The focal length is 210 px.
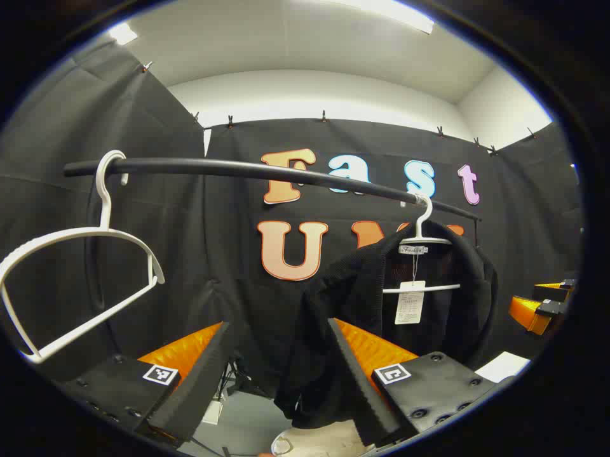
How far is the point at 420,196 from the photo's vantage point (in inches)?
13.07

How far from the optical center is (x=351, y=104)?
110.7cm

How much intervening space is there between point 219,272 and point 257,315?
1.078 feet

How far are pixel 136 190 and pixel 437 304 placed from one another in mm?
904

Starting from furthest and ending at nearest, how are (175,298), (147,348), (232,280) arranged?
(232,280) > (175,298) > (147,348)

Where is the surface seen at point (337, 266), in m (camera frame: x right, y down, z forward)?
(0.058, 0.074, 0.347)

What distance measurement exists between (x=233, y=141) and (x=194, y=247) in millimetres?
734

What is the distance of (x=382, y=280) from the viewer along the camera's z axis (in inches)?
11.66

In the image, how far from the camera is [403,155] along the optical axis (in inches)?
38.03

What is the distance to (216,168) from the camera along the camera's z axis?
192mm

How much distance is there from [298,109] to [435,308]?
4.644 feet

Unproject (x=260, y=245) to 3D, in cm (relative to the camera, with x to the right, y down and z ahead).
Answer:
(-21.9, 9.4, 97.5)

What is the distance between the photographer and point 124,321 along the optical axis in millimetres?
391

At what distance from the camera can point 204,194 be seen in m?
0.94

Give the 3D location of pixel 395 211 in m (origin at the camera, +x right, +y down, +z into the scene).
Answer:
(0.442, -0.092, 0.916)

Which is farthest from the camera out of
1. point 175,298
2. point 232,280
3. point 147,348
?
point 232,280

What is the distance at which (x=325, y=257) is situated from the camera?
3.066ft

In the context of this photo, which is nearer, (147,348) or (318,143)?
(147,348)

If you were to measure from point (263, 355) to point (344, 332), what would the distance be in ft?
3.71

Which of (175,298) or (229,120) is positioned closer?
(175,298)

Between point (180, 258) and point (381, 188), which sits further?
point (180, 258)

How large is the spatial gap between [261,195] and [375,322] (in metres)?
0.87

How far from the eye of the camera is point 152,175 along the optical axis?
0.59 metres
